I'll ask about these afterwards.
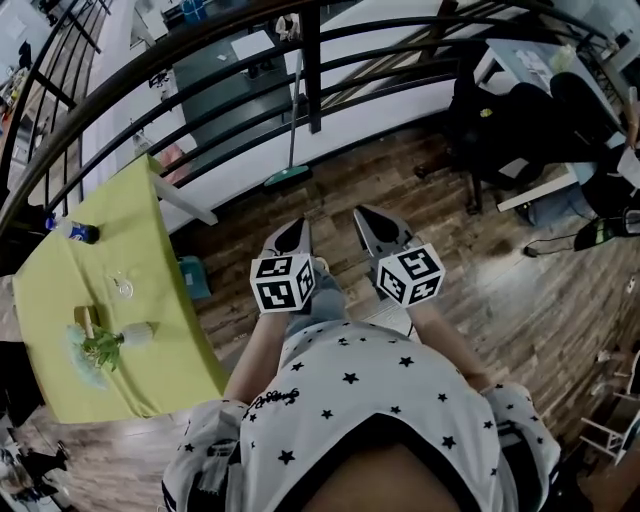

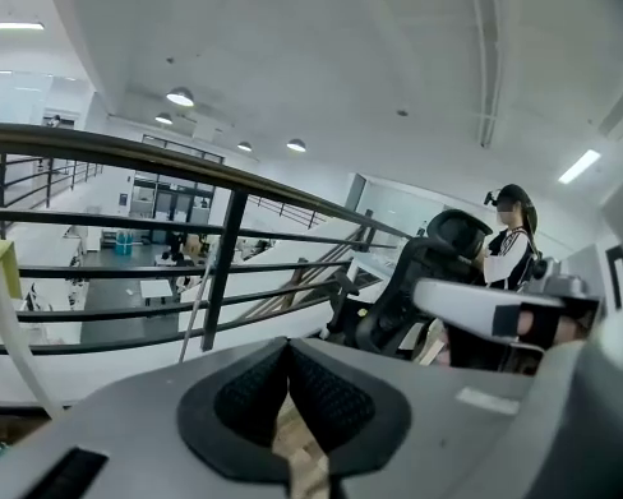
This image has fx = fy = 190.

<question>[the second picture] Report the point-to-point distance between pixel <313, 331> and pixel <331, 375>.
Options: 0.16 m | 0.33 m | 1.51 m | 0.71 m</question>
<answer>1.51 m</answer>
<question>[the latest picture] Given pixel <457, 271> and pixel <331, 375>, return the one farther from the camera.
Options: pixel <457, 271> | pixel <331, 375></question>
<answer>pixel <457, 271></answer>
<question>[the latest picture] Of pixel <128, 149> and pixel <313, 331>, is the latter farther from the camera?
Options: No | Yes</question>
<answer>Yes</answer>
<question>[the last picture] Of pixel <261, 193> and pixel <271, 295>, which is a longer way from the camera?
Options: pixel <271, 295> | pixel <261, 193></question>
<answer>pixel <271, 295></answer>
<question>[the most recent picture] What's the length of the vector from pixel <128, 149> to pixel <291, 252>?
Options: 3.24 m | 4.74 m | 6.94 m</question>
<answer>3.24 m</answer>
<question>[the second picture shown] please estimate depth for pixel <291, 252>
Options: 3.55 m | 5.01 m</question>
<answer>3.55 m</answer>
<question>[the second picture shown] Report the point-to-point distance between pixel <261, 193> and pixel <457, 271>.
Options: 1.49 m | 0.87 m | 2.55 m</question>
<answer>0.87 m</answer>
